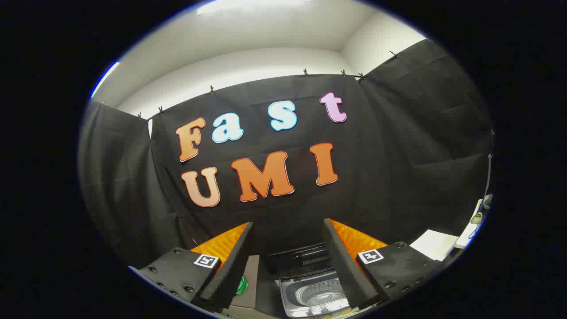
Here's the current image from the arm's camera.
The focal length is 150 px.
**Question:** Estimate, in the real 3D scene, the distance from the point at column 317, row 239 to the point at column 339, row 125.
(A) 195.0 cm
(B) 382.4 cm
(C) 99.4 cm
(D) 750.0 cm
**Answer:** (C) 99.4 cm

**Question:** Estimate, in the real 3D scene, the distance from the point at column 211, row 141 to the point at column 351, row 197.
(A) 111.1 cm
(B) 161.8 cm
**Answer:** (A) 111.1 cm

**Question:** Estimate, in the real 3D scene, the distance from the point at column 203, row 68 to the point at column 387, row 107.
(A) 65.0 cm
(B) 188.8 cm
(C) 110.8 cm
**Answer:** (B) 188.8 cm

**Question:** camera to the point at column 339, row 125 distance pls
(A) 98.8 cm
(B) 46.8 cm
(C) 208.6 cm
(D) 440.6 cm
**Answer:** (A) 98.8 cm

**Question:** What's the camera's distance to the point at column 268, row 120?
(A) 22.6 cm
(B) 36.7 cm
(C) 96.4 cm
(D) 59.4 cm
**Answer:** (C) 96.4 cm

